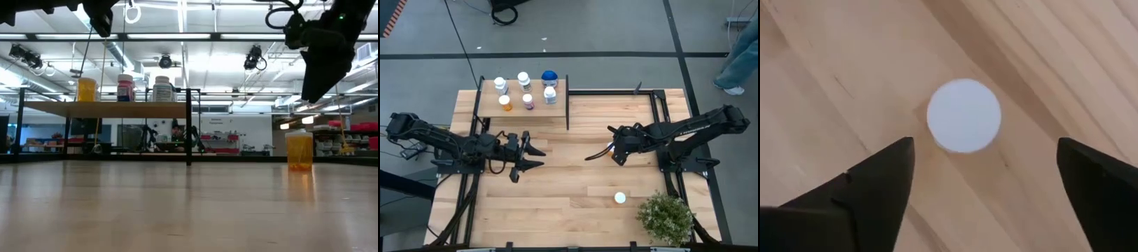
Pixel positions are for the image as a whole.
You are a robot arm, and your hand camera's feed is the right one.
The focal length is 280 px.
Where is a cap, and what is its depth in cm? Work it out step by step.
Location: (964, 115)
Opposite edges: (927, 115), (1001, 115)
Apparent size = 1001 - 927 = 74 px
Actual size ≈ 4.5 cm
Distance = focal length * actual size / apparent size = 280 * 4.5 / 74 = 17.0 cm
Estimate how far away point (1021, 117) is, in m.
0.24
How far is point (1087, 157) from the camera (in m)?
0.09
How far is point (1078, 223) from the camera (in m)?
0.23
